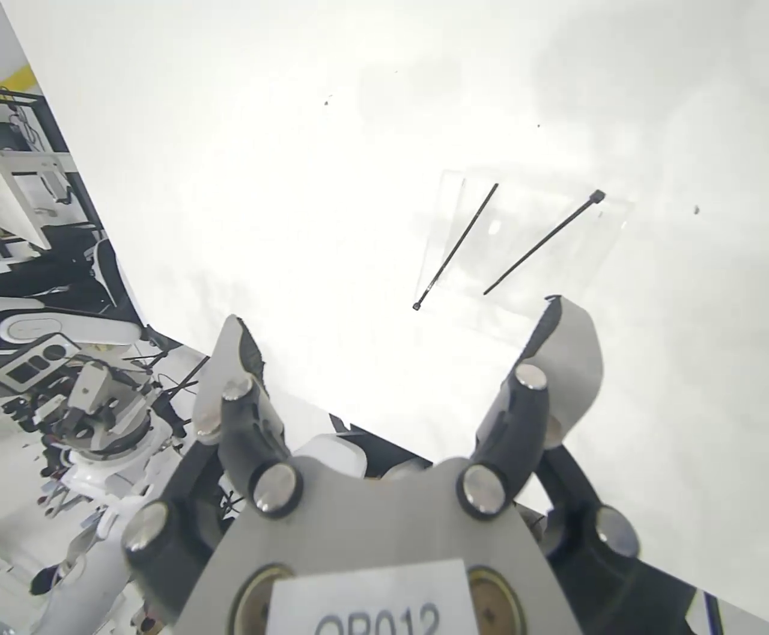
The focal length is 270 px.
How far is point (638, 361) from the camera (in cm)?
17.7
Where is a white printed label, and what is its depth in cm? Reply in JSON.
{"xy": [425, 598], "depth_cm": 4.5}
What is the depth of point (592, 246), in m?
0.166
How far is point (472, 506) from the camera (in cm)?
5.5
